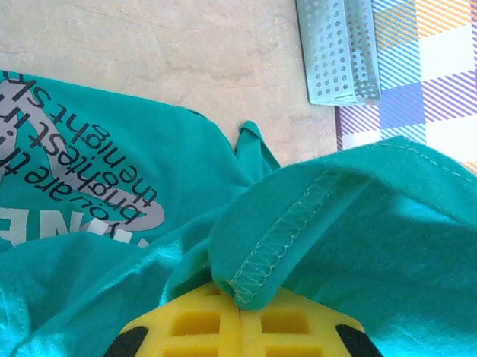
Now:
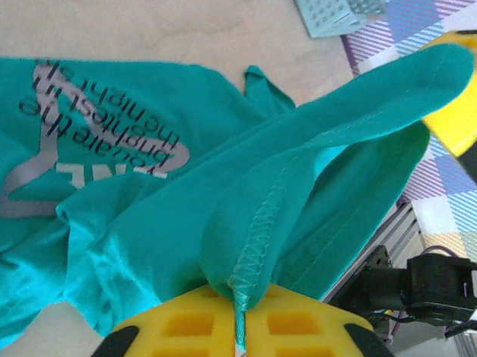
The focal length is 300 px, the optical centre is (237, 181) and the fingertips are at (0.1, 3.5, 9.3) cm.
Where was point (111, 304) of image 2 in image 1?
out of view
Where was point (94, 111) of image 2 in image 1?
[64, 149]
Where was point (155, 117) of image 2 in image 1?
[135, 167]
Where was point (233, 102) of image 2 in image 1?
[223, 161]
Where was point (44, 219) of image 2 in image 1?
out of view
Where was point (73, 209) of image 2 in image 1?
out of view
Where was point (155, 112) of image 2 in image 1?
[137, 161]
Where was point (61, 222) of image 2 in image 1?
out of view
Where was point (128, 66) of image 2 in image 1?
[120, 100]
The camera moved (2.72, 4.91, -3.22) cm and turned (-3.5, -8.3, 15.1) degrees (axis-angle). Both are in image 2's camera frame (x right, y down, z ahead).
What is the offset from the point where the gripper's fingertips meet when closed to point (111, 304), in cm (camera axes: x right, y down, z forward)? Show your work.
Same point in image 1: out of view, so can't triangulate
Estimated depth ≈ 19.5 cm
Right of the camera ≈ -8.3 cm
Down from the camera ≈ 8.1 cm
Offset = (right, down, depth) - fingertips = (-8.3, 8.1, 19.5) - (0.1, 3.5, 9.3) = (-8.4, 4.6, 10.2) cm
Between the fingers? no
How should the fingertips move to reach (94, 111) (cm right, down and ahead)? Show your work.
Same point in image 1: (64, 149)
Lens distortion: small
Without the rotation = (64, 149) rotated by (3.5, 8.3, -15.1) degrees = (112, 171)
Shift in y = 171 - 111 = 60 px
Pixels from centre = 171 - 181 = -10 px
Depth = (focal length * move down - pixels from centre * move ahead) / shift = (300 * 4.91 - (-10) * (-3.22)) / 60 = (1473 - 32.2) / 60 = 1440.8 / 60 = 24.0 cm
Right of the camera ≈ -11.6 cm
Down from the camera ≈ -5.6 cm
Offset = (right, down, depth) - fingertips = (-11.6, -5.6, 24.0) - (0.1, 3.5, 9.3) = (-11.7, -9.1, 14.7) cm
Between the fingers? no
